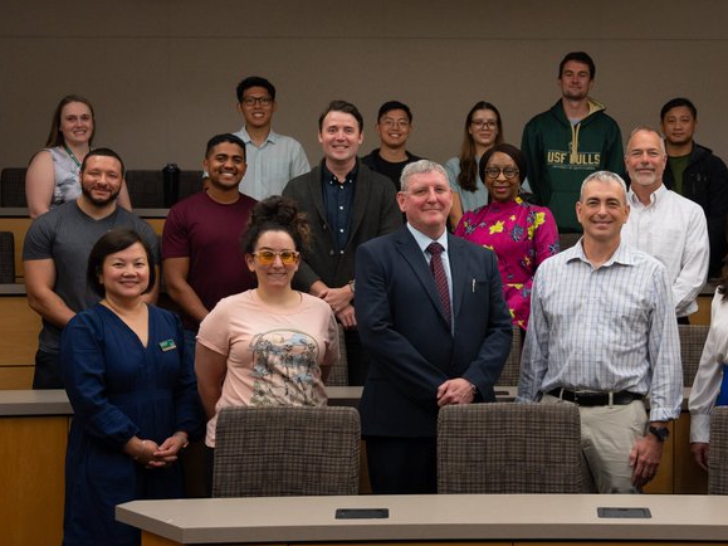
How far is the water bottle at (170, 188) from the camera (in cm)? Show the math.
Edges: (170, 163), (170, 207)
True size ≈ 25.9 cm
Size in pixels = 207 - 163 = 44 px
Focal length ≈ 1300 px
Distance from the camera = focal length · true size / size in pixels = 1300 · 25.9 / 44 = 765.2 cm
